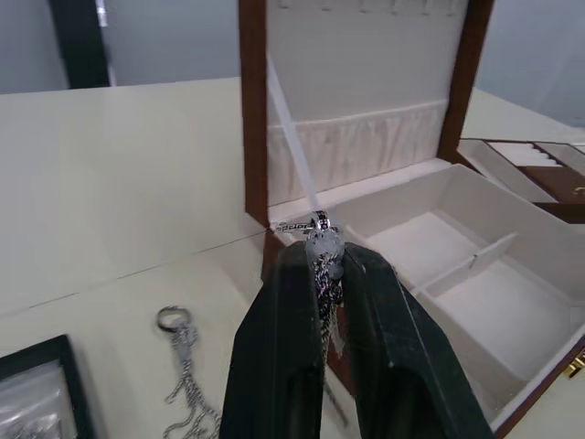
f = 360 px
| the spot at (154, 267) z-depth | 286 millimeters. |
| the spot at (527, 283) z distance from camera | 311 millimeters. |
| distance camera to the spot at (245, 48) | 205 millimeters. |
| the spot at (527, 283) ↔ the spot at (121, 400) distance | 323 millimeters. |
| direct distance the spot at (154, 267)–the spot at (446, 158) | 304 millimeters. |
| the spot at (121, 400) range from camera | 203 millimeters. |
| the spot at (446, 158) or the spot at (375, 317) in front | The spot at (375, 317). |
